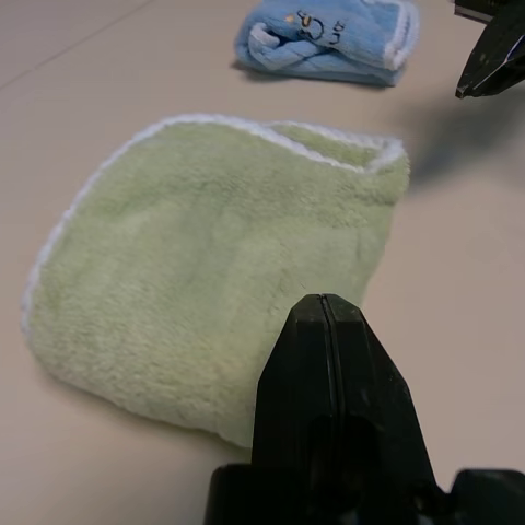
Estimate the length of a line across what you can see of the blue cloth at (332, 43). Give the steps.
Physical size ≈ 14.8 cm
Opposite edges: (235, 43), (415, 43)
Apparent size = 415 - 235 = 180 px
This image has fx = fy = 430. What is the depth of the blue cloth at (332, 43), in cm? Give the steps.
Depth = focal length · physical size / apparent size = 430 · 14.8 / 180 = 35.4 cm
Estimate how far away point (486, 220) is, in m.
0.247
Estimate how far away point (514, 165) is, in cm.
28.3
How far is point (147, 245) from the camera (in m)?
0.171
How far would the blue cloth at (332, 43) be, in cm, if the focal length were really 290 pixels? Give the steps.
Depth = focal length · physical size / apparent size = 290 · 14.8 / 180 = 23.8 cm
